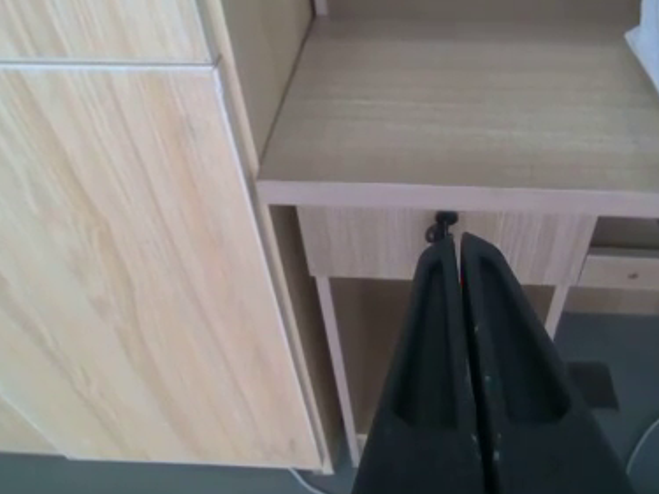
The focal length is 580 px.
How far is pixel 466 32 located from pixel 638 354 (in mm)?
724

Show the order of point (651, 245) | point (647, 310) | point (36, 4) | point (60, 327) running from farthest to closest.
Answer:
1. point (647, 310)
2. point (60, 327)
3. point (651, 245)
4. point (36, 4)

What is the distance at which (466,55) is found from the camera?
1.995 ft

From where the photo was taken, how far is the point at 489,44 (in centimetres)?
61.9

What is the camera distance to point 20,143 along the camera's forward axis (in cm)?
49.9

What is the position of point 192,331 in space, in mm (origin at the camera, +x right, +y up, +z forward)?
(-146, -95, 654)

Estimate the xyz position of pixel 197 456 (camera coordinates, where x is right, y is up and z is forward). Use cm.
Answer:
(-19.2, -31.4, 87.7)

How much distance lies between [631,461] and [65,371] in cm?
86.5

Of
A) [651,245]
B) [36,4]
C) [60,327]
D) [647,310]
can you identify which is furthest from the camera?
[647,310]

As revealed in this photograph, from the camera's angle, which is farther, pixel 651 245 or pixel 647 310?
pixel 647 310

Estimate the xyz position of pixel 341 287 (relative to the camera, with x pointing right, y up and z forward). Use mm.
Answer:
(18, -49, 676)

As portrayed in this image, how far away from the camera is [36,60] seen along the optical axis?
445 millimetres

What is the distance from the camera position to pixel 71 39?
0.429m

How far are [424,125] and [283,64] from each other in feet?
0.490

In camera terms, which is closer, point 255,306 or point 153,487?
point 255,306

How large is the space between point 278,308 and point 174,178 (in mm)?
179

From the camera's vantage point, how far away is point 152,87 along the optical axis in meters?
0.446

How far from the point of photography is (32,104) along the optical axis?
0.472 metres

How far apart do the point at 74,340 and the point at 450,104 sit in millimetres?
489

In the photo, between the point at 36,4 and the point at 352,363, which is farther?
the point at 352,363

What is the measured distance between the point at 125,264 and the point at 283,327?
6.65 inches

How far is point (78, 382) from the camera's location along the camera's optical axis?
759 mm

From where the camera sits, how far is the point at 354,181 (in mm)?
486
